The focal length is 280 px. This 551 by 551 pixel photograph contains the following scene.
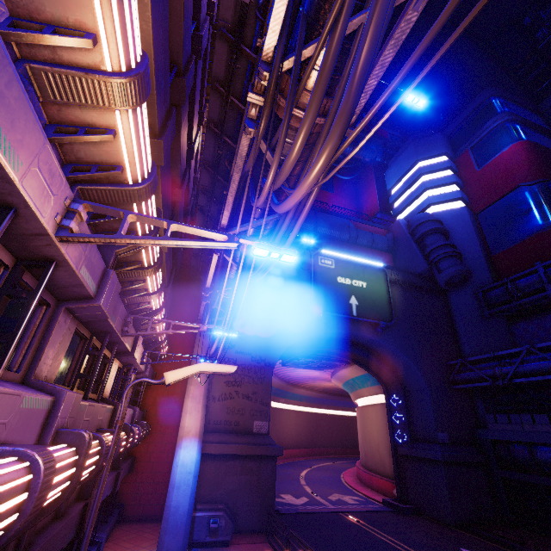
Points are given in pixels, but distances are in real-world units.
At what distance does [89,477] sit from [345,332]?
63.7 feet

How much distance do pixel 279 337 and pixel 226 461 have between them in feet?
26.8

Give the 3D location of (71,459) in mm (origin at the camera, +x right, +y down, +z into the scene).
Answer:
(-2953, 2666, 3996)

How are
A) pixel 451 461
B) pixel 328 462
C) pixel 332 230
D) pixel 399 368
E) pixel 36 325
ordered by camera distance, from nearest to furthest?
pixel 36 325
pixel 451 461
pixel 399 368
pixel 332 230
pixel 328 462

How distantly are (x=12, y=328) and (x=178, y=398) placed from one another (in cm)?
1622

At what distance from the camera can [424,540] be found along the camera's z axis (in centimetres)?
1557

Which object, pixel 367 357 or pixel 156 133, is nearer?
pixel 156 133

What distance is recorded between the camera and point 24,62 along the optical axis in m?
2.92

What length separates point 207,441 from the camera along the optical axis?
15742 millimetres

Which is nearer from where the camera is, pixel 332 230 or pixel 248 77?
pixel 248 77

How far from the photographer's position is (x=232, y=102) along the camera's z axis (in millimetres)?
9078

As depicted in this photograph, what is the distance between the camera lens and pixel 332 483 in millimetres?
29531

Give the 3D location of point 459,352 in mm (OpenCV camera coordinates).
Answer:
(16680, 6992, 25000)

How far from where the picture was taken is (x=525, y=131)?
28859mm

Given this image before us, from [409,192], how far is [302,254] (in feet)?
73.7

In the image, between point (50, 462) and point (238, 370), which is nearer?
point (50, 462)

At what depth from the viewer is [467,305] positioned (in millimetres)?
26016

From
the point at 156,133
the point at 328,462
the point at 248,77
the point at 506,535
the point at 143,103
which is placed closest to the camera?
the point at 143,103

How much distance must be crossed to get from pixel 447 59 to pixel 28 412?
73221 millimetres

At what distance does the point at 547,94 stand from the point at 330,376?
58.0m

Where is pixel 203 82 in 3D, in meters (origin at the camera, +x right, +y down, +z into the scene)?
(-3.78, -10.16, 14.48)

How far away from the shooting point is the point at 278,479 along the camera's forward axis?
30031 mm

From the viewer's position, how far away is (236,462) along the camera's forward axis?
15703 millimetres
